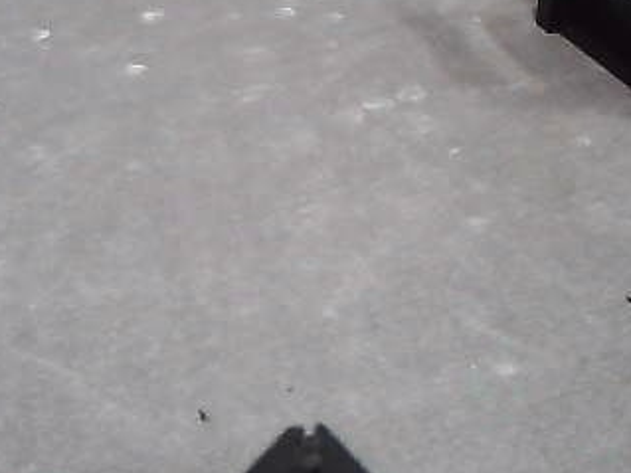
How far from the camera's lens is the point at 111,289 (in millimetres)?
323

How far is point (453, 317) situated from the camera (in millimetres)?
298

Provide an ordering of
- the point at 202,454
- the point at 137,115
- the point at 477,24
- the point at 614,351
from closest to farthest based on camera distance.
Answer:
the point at 202,454
the point at 614,351
the point at 137,115
the point at 477,24

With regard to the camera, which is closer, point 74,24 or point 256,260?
point 256,260

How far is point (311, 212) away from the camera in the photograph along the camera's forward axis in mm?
354

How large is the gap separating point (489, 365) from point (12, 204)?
212 millimetres

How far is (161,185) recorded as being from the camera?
379mm

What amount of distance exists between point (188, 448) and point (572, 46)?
30.3 cm

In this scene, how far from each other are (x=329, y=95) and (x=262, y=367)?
0.19 meters

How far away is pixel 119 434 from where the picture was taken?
0.27m

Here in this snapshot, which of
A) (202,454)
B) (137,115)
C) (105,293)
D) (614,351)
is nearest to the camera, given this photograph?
(202,454)

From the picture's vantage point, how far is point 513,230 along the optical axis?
334mm

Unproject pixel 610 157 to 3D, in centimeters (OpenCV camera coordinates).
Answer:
(12.0, -3.2, 37.1)

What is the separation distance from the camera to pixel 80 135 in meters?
0.42

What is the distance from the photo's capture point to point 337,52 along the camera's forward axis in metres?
0.47

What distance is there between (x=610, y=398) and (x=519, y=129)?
16.1 cm

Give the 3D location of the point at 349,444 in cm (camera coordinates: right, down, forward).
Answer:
(1.0, 6.0, 25.6)

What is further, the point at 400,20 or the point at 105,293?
the point at 400,20

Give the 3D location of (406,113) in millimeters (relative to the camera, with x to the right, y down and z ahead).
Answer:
(42, -56, 414)

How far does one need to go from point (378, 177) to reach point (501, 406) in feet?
0.44

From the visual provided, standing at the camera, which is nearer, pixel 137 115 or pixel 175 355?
pixel 175 355

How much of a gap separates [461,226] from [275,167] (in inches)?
3.50

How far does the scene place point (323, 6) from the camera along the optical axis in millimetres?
529
